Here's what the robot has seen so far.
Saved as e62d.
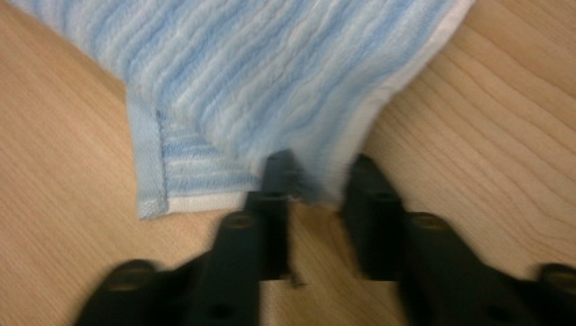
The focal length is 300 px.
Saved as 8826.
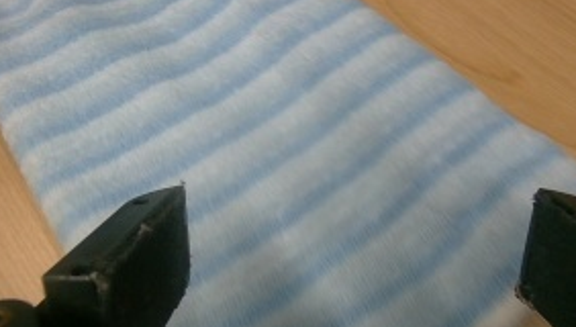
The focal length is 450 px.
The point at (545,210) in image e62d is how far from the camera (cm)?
From where the picture was taken, the point at (545,210) in image e62d is about 12.5 centimeters away.
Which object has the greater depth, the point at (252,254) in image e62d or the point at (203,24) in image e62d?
In terms of distance to the camera, between the point at (252,254) in image e62d and the point at (203,24) in image e62d the larger belongs to the point at (203,24) in image e62d.
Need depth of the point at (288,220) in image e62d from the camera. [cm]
The distance between the camera and the point at (288,220) in image e62d comes out to 7.5 centimeters.
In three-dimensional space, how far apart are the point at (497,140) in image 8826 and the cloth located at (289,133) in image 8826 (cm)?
The cloth located at (289,133) in image 8826 lies at a distance from the point at (497,140) in image 8826 of about 7.9 centimeters.
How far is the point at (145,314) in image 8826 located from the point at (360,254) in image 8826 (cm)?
The real-world distance between the point at (145,314) in image 8826 and the point at (360,254) in image 8826 is approximately 8.6 centimeters.
